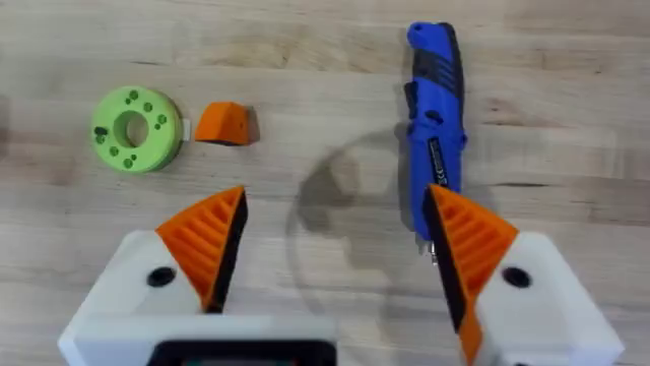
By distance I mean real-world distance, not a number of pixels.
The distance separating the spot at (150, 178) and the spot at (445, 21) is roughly 0.346 m.
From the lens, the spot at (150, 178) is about 0.397 m away.
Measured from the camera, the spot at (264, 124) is 0.388 m away.
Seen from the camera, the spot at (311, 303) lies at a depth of 0.391 m.
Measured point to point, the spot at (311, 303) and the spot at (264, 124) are 0.194 m apart.
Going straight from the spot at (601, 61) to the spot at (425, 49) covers 0.181 m.
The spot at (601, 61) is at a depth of 0.364 m.
